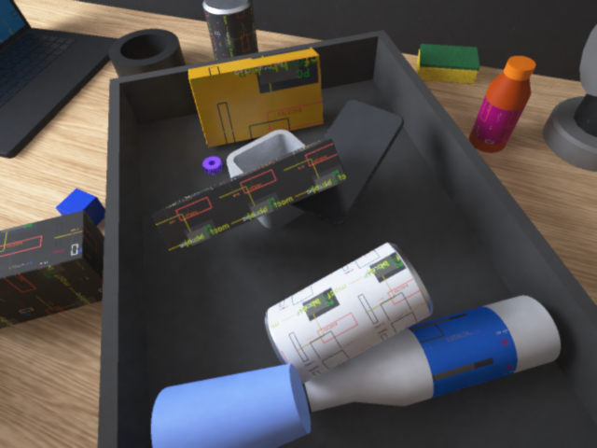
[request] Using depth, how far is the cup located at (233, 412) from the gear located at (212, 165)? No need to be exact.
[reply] ~34 cm
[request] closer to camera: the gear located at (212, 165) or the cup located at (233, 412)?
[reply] The cup sits closer.
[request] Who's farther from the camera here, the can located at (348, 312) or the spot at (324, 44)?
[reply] The spot at (324, 44) is more distant.
